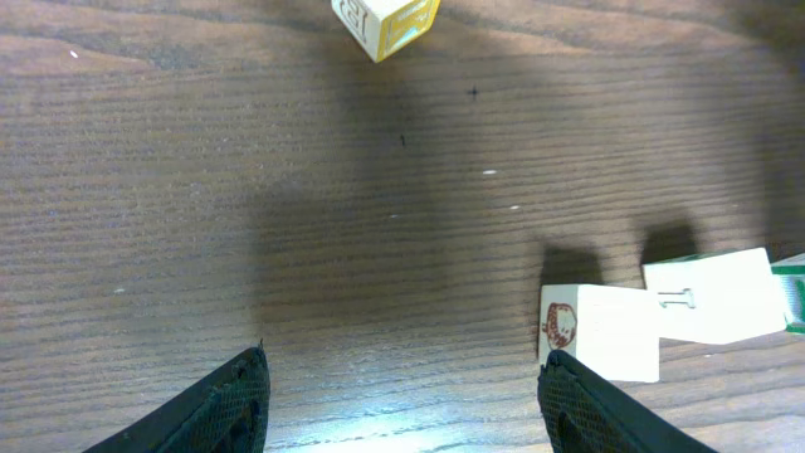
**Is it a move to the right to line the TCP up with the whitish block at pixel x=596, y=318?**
Yes

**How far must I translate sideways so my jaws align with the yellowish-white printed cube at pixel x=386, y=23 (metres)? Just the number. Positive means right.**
-0.006

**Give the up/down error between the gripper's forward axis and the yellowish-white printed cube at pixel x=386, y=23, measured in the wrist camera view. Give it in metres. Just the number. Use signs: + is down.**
-0.074

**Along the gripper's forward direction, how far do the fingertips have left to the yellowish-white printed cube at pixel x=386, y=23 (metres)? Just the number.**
0.091

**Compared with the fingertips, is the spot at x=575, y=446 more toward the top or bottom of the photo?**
Bottom

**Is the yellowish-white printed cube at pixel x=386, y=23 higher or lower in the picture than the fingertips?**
Higher

